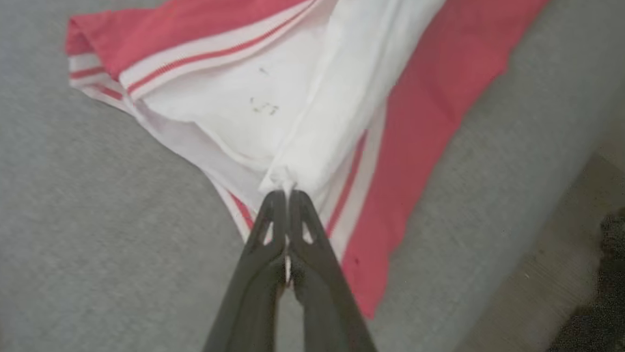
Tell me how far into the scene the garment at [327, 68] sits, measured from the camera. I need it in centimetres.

roughly 12.9 cm

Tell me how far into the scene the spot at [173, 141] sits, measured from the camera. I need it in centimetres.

roughly 16.1 cm

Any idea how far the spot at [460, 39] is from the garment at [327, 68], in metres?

roughly 0.117 m

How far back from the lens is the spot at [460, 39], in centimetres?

roughly 20.3 cm

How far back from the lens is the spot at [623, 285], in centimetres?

roughly 47.8 cm

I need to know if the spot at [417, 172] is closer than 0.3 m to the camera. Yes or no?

yes

